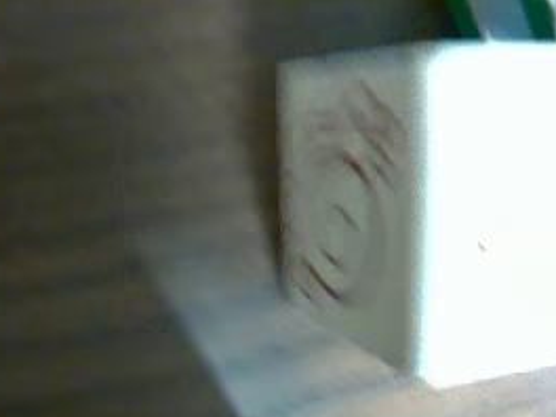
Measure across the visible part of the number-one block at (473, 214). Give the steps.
Actual size ≈ 3.0 cm
Endpoints: (473, 43), (473, 380)
Apparent size = 380 - 43 = 337 px
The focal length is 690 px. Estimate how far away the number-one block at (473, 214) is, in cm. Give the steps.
Depth = focal length · actual size / apparent size = 690 · 3.0 / 337 = 6.1 cm
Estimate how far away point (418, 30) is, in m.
0.09
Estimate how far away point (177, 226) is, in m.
0.08
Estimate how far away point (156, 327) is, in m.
0.08
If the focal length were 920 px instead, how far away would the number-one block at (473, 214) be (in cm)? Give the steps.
Depth = focal length · actual size / apparent size = 920 · 3.0 / 337 = 8.2 cm
